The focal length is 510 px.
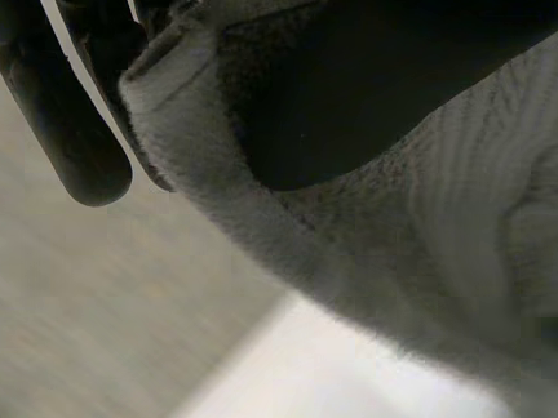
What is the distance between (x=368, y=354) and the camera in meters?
0.48

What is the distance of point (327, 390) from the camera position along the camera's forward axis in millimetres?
482

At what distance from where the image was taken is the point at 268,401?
20.66 inches

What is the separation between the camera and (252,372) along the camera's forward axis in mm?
580
